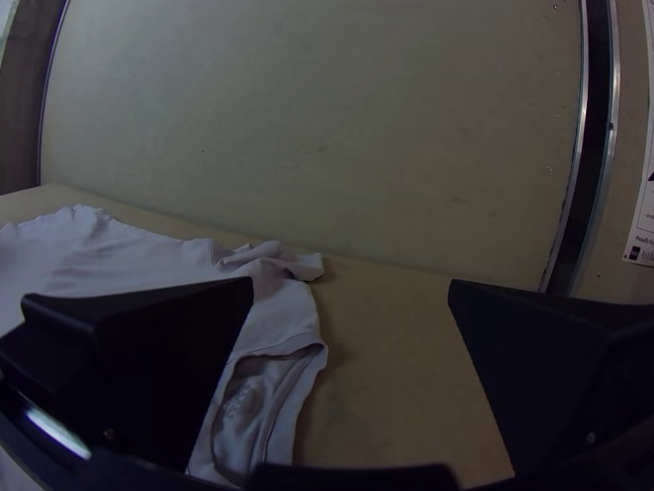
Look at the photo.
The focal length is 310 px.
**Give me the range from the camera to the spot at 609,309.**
About 4.6 cm from the camera.

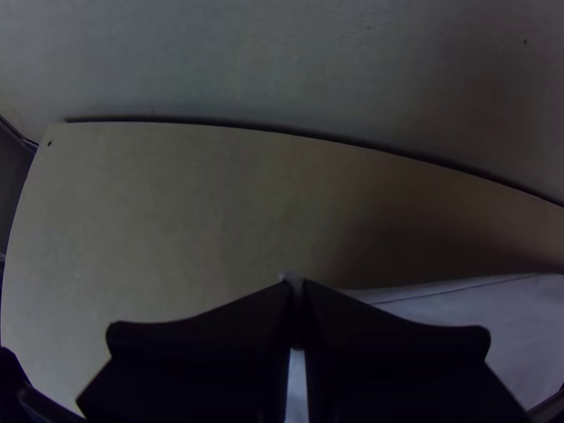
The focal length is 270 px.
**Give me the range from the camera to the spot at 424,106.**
About 17.5 cm from the camera.

